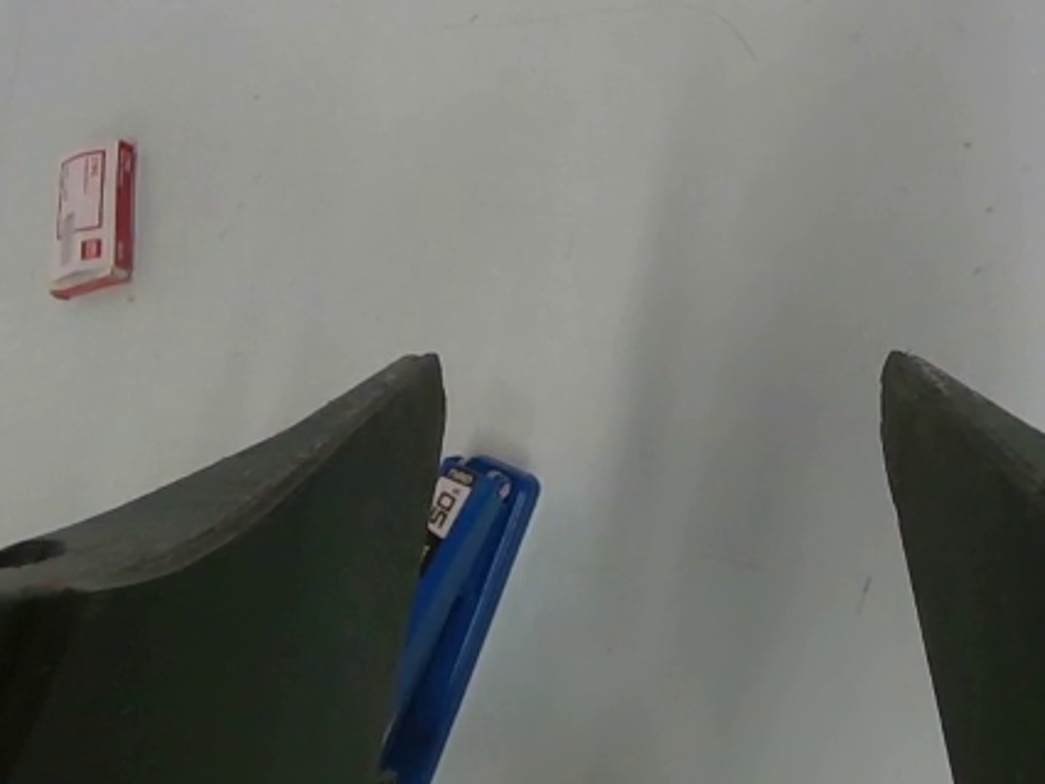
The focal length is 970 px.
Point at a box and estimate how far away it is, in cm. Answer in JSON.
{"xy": [97, 192], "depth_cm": 46.8}
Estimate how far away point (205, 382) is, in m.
0.434
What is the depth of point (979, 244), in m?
0.346
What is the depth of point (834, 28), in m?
0.388
